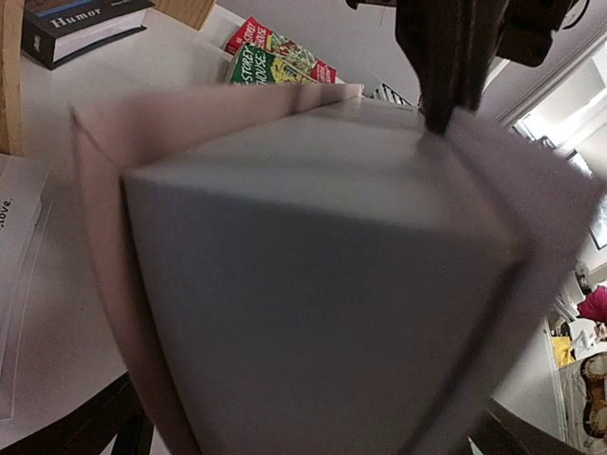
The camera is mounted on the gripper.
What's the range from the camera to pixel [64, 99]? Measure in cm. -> 24.1cm.
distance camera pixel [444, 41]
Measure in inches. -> 2.5in.
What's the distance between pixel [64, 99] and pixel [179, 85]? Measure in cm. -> 14.0cm.
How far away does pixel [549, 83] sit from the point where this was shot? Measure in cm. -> 57.0cm.
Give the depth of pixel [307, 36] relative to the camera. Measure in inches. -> 24.5in.
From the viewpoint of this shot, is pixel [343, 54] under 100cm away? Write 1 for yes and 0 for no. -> 1
